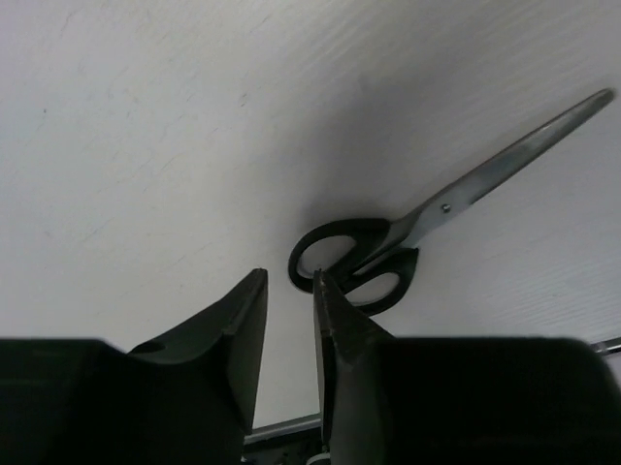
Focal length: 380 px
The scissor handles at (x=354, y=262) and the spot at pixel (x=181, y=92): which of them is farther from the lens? The scissor handles at (x=354, y=262)
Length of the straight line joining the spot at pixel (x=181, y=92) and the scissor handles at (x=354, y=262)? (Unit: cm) Around 11.4 cm
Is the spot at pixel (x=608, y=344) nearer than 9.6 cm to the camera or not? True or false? False
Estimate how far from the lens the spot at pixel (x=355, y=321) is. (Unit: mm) Around 92 mm
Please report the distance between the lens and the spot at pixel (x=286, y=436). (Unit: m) Around 0.343 m
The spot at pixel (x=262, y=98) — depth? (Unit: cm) Around 15.7 cm
